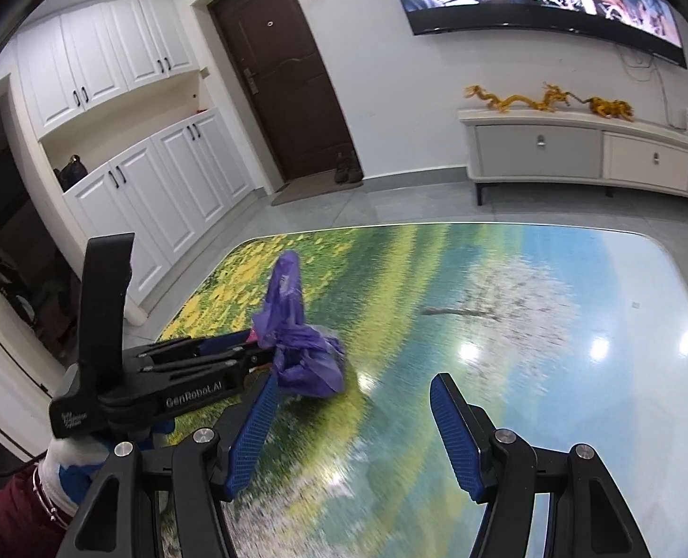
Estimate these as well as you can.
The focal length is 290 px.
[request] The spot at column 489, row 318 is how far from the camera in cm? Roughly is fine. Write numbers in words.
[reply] nineteen centimetres
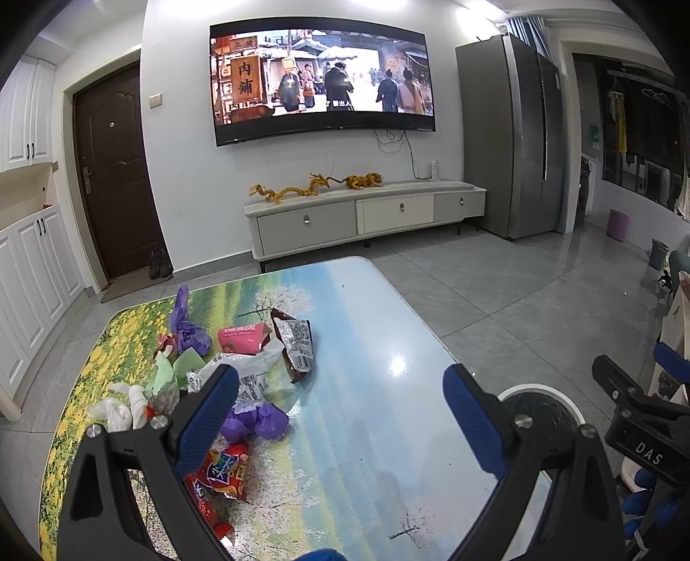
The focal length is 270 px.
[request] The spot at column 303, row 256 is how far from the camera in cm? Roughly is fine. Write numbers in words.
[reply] one hundred seventy-three centimetres
